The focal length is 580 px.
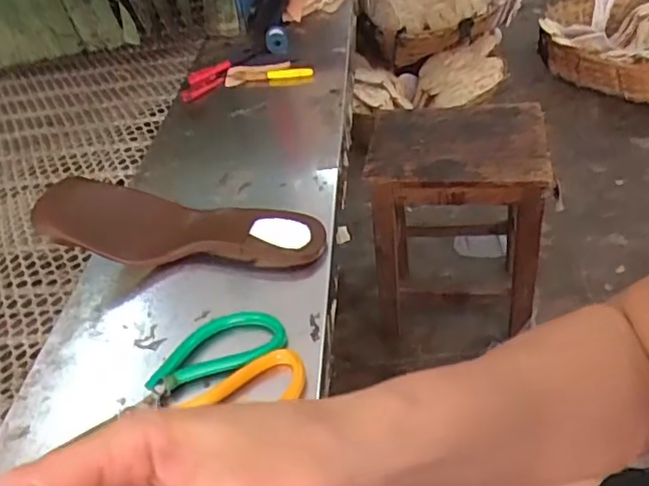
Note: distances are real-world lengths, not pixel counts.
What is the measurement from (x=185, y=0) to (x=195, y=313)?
1.909 ft

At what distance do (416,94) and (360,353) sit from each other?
3.037ft

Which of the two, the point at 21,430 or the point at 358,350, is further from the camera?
the point at 358,350

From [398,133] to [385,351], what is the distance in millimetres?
500

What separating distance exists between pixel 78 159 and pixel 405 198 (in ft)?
1.772

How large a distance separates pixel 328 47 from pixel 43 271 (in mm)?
526

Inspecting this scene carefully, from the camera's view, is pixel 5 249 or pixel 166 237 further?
pixel 5 249

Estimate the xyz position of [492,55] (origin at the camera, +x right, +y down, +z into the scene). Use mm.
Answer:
(537, -601, 1845)

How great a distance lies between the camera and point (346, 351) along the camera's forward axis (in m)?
1.286

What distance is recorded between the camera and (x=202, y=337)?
0.436 m

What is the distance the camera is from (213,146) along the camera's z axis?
67.5 centimetres

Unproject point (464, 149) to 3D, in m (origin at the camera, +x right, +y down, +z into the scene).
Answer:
(0.254, -0.170, 1.049)

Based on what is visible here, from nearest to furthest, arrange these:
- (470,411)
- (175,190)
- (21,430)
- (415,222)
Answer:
(470,411)
(21,430)
(175,190)
(415,222)

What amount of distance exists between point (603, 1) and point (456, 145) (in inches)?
53.27

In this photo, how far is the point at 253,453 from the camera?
0.593 feet

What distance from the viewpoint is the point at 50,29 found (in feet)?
2.855

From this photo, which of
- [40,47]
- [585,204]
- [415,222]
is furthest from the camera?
[585,204]

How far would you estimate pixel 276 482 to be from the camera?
0.586ft

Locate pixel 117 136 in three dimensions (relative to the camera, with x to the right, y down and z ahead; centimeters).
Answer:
(-26.3, -13.6, 73.4)

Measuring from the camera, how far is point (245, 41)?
0.868 meters

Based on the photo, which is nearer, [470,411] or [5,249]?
[470,411]

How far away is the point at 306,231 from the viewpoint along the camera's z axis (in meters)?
0.508

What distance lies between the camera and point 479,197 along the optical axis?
3.260 ft
